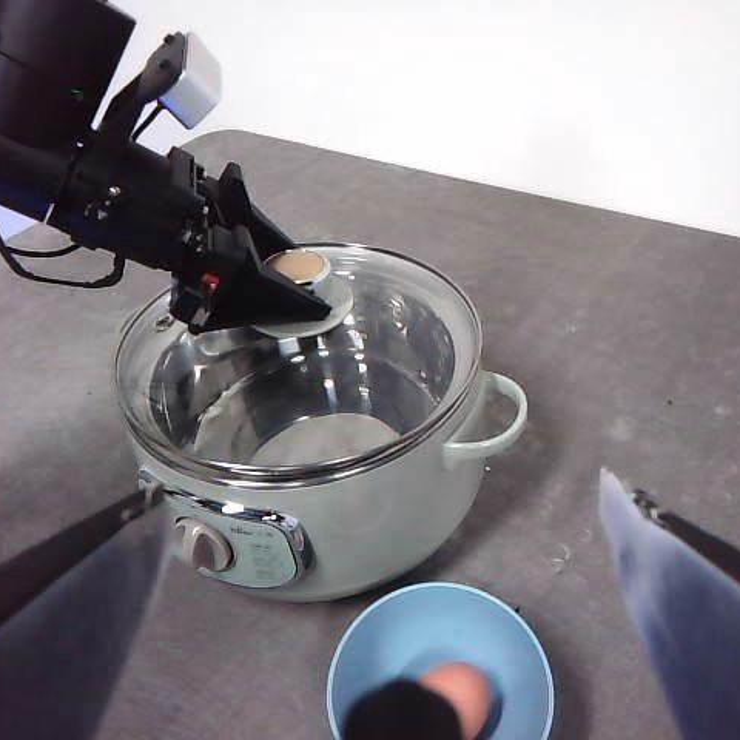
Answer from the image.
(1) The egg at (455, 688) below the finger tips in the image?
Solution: Yes.
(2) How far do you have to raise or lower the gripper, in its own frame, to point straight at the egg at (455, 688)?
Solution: Down by 230 millimeters.
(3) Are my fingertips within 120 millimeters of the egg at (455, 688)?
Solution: No.
